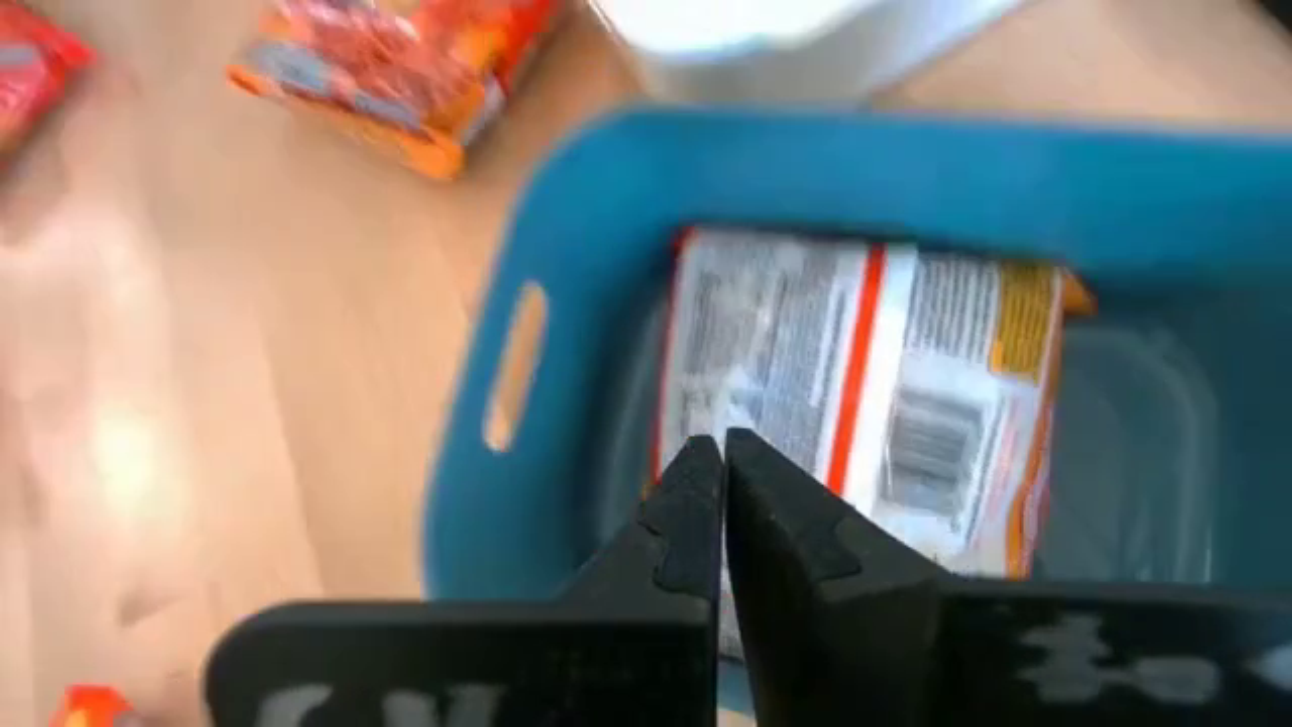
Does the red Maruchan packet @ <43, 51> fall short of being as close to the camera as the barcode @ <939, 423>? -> yes
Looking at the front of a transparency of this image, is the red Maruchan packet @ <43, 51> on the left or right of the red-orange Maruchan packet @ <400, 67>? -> left
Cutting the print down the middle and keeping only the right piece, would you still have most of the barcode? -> yes
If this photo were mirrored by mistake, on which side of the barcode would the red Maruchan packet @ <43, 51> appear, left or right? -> right
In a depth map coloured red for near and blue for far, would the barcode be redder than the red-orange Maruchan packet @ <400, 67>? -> yes
